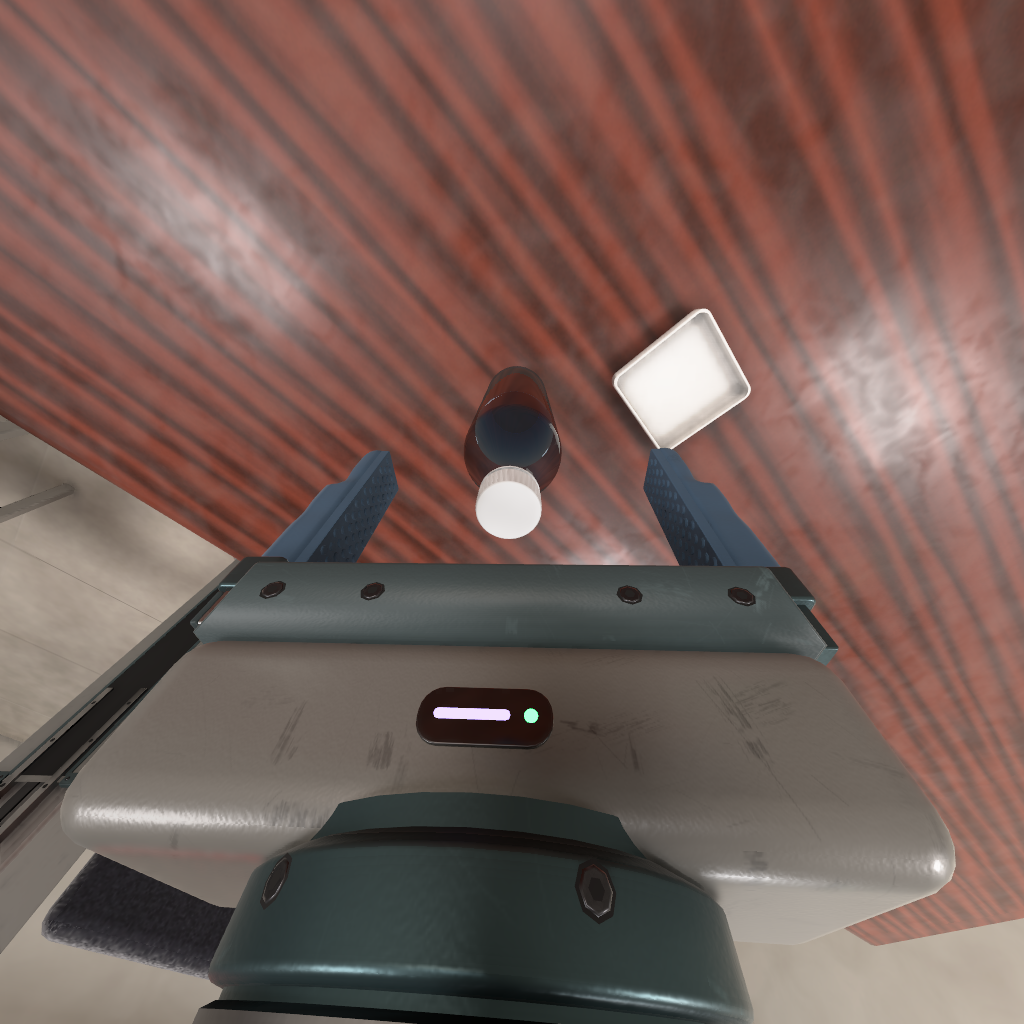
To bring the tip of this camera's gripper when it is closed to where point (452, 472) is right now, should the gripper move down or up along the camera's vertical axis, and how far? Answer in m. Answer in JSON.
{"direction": "up", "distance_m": 0.031}

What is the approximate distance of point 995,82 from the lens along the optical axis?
0.289m

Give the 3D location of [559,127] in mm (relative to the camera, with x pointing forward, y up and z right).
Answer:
(308, 322, 40)

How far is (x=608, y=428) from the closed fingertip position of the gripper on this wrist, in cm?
29.7

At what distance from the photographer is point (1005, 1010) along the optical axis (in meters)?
2.135

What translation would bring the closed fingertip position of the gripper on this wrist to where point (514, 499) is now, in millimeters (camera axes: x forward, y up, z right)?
(10, -13, -2)

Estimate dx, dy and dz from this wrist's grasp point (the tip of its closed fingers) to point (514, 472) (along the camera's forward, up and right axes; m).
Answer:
(0.016, 0.001, -0.001)

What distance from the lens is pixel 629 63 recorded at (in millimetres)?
289

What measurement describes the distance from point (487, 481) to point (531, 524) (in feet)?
0.098

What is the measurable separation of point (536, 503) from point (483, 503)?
2.5 centimetres

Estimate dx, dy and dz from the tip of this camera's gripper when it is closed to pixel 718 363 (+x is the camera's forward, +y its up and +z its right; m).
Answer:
(0.226, 0.138, 0.215)

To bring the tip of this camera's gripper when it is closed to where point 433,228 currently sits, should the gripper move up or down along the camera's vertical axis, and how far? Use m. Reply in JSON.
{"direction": "up", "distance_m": 0.245}

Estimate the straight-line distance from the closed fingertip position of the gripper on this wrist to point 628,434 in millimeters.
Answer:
308

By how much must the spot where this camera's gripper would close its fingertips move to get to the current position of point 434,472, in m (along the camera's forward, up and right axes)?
(0.297, 0.031, -0.100)

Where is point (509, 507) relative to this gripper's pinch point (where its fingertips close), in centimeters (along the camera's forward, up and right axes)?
(1.2, -1.7, -0.4)

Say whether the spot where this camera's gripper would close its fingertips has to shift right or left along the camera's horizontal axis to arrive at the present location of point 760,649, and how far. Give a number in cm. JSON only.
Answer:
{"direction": "right", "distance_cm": 3.9}

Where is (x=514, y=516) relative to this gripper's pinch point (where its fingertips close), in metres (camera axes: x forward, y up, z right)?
(0.015, -0.021, -0.002)

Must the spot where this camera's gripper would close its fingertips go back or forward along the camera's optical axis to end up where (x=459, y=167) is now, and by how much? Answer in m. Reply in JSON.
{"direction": "forward", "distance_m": 0.159}

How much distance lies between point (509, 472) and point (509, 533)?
0.099 feet

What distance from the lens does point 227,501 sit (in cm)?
48.7
